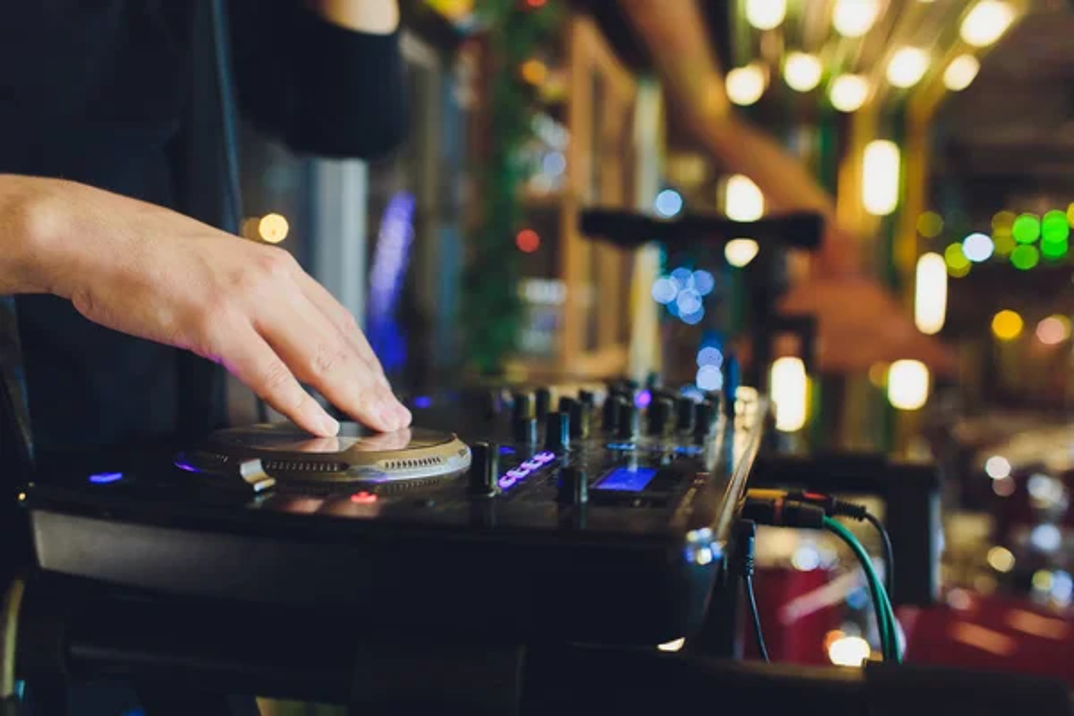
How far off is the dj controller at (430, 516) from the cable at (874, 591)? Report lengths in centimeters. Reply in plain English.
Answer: Estimated: 36.1 centimetres.
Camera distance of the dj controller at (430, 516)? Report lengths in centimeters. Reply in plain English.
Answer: 76.1 centimetres, roughly.
